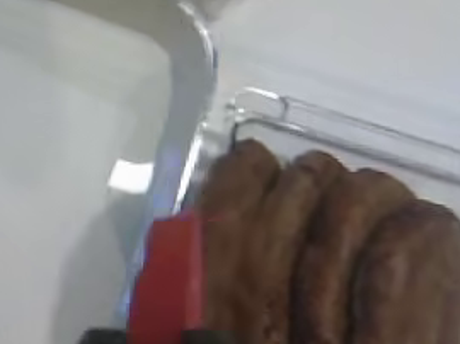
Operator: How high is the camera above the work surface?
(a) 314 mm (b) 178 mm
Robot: a
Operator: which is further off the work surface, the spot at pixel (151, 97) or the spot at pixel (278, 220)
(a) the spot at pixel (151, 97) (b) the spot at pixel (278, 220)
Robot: b
